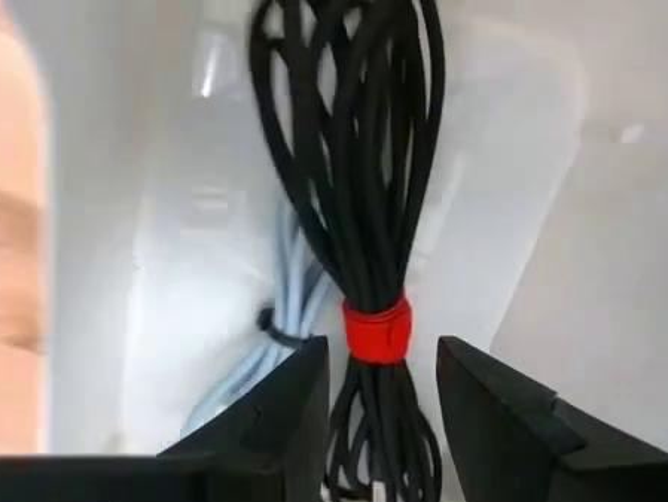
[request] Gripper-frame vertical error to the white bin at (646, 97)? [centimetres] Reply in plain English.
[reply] For the arm to point straight at the white bin at (646, 97), its up/down shift in the gripper's frame is 5.4 cm up.
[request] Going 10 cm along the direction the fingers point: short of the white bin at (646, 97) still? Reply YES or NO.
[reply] NO
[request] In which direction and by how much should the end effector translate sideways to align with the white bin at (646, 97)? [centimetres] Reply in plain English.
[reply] Centering the tool tip on the white bin at (646, 97) calls for a sideways translation of 8.1 cm right.
